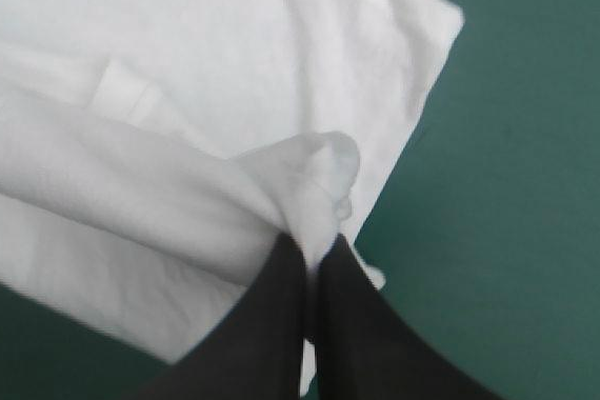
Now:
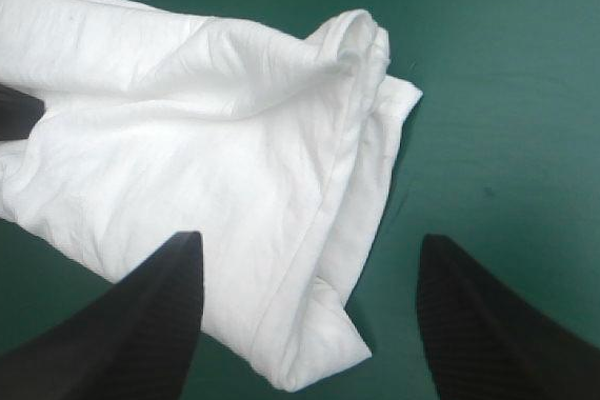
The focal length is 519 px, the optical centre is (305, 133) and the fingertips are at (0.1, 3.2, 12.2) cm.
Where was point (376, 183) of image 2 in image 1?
[405, 113]
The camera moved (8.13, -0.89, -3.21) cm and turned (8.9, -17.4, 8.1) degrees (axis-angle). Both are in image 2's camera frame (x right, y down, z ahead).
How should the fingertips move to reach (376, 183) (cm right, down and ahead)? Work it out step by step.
Same point in image 1: (405, 113)
Lens distortion: small
Corrected for the turn = (405, 113) rotated by (-8.9, 17.4, -8.1) degrees = (587, 169)
Shift in x = 587 - 376 = 211 px
Pixels from centre = 587 - 305 = 282 px
Depth = (focal length * move right - pixels from centre * move ahead) / shift = (519 * 8.13 - 282 * (-3.21)) / 211 = (4219.47 - (-905.22)) / 211 = 5124.69 / 211 = 24.3 cm
Right of the camera = (x - centre x) * depth / focal length = (376 - 305) * 24.3 / 519 = 3.3 cm
Down from the camera = (y - centre y) * depth / focal length = (183 - 133) * 24.3 / 519 = 2.3 cm
Offset = (right, down, depth) - fingertips = (3.3, 2.3, 24.3) - (0.1, 3.2, 12.2) = (3.2, -0.9, 12.1) cm
Between the fingers? no
